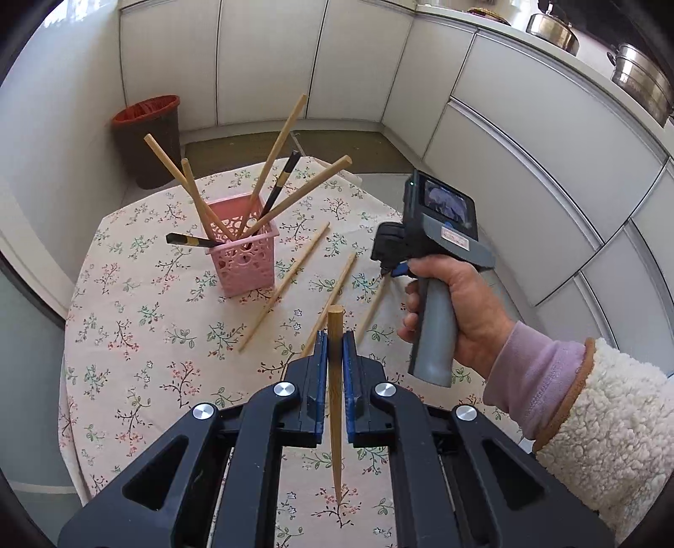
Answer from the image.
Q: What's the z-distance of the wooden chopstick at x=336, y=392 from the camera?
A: 12.2 cm.
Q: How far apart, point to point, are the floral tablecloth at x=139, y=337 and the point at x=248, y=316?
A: 15.3 cm.
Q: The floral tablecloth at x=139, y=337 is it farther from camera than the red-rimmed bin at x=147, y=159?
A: No.
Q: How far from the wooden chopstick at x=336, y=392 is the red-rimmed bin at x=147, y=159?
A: 95.6 cm.
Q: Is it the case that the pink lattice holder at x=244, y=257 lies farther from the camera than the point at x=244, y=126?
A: No.
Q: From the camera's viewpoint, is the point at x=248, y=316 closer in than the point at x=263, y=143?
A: Yes.
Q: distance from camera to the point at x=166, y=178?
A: 76.6 cm.
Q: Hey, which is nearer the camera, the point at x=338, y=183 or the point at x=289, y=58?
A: The point at x=338, y=183.
